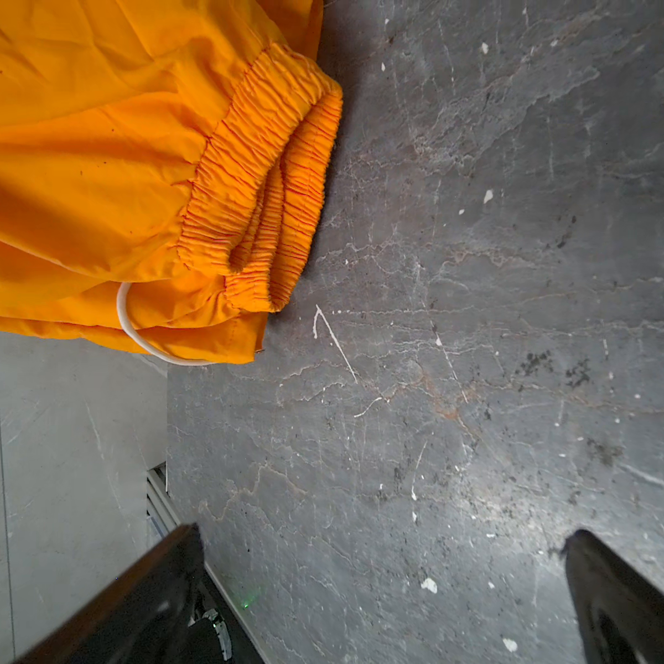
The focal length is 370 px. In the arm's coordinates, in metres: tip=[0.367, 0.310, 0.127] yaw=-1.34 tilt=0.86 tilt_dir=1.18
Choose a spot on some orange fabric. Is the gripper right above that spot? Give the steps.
Orange fabric: at (117, 134)
Spot straight below the gripper: (546, 441)
Offset right in the picture ≈ -0.203 m
Offset up in the picture ≈ 0.160 m
Picture right, in the arm's axes = (cos(yaw), sin(yaw)) = (cos(-1.34), sin(-1.34)) = (0.229, -0.973)
Picture up, in the arm's axes = (-sin(yaw), cos(yaw)) = (0.973, 0.229)
Move = offset right × picture right + offset up × picture up = -0.203 × (0.229, -0.973) + 0.160 × (0.973, 0.229) = (0.109, 0.234) m
Target = tip + move = (0.367, 0.310) + (0.109, 0.234) = (0.476, 0.544) m
Distance to move = √(0.109² + 0.234²) = 0.258 m
Lined up (within 0.02 m)? 0.258 ≥ 0.02, so no
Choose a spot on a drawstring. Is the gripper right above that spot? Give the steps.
Drawstring: at (124, 286)
Spot straight below the gripper: (546, 441)
Offset right in the picture ≈ -0.241 m
Offset up in the picture ≈ 0.078 m
Picture right, in the arm's axes = (cos(yaw), sin(yaw)) = (cos(-1.34), sin(-1.34)) = (0.229, -0.973)
Picture up, in the arm's axes = (-sin(yaw), cos(yaw)) = (0.973, 0.229)
Move = offset right × picture right + offset up × picture up = -0.241 × (0.229, -0.973) + 0.078 × (0.973, 0.229) = (0.021, 0.252) m
Target = tip + move = (0.367, 0.310) + (0.021, 0.252) = (0.388, 0.562) m
Distance to move = √(0.021² + 0.252²) = 0.253 m
Lined up (within 0.02 m)? 0.253 ≥ 0.02, so no
